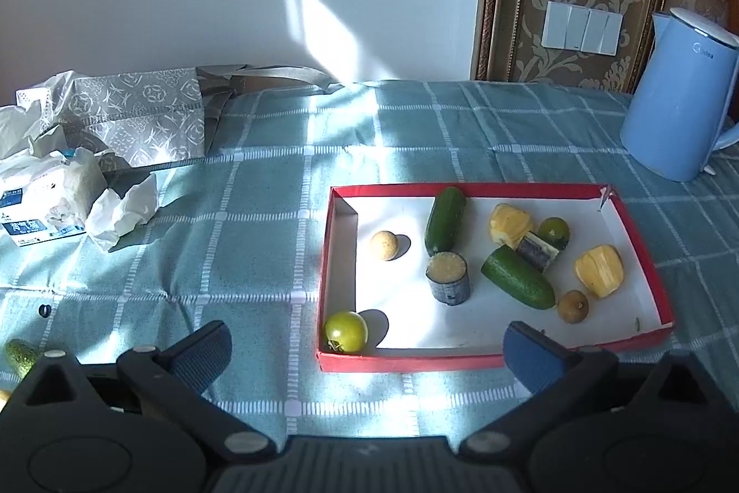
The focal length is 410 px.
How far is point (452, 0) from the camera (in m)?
0.652
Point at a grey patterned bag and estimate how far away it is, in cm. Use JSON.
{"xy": [161, 116], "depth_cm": 47.0}
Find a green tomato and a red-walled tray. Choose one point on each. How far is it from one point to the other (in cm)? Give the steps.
Green tomato: pixel (345, 328), depth ≈ 30.0 cm
Red-walled tray: pixel (415, 333), depth ≈ 33.0 cm
Gap across the image ≈ 5.7 cm
Depth gap = 33.0 - 30.0 = 3.0 cm
Total distance = √(gap across the image² + depth gap²) = √(5.7² + 3.0²) = 6.4 cm
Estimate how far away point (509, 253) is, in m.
0.347
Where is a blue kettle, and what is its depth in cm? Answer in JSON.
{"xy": [671, 131], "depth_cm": 45.0}
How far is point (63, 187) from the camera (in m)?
0.368
